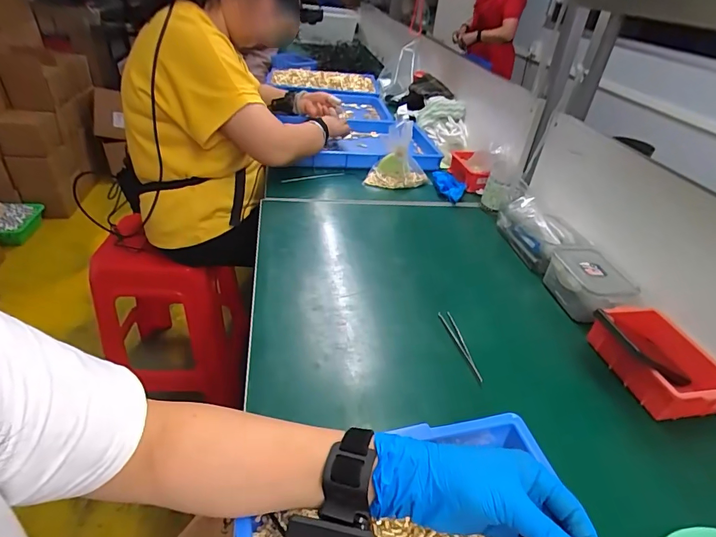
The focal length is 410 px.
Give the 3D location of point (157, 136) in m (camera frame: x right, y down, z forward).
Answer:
(-0.455, -0.299, 0.934)

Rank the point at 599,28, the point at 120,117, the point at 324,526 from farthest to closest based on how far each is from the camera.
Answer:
1. the point at 120,117
2. the point at 599,28
3. the point at 324,526

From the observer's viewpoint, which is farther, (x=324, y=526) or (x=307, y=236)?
(x=307, y=236)

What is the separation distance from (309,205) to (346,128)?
370mm

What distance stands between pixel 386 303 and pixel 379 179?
0.42 metres

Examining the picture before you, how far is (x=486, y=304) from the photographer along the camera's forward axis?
759mm

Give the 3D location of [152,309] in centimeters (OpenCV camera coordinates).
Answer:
(-77.8, 15.3, 156.1)

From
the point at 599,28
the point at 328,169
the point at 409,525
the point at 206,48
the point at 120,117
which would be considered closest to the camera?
the point at 409,525

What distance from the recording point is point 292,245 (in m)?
0.74

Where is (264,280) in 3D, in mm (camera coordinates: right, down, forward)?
(-148, 19, 650)

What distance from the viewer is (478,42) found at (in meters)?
2.44

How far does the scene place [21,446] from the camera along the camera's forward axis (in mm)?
220

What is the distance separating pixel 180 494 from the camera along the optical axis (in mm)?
316

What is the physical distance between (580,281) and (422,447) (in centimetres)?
44.4

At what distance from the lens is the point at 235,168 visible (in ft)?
3.28

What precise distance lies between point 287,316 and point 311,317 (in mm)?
34

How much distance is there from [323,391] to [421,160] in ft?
2.33

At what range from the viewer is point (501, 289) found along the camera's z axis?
76.0 cm

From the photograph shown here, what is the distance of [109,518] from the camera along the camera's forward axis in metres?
1.08

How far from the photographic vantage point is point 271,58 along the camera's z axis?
2.02m

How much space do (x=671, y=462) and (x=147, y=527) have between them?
1172 millimetres

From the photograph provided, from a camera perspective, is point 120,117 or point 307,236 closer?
point 307,236
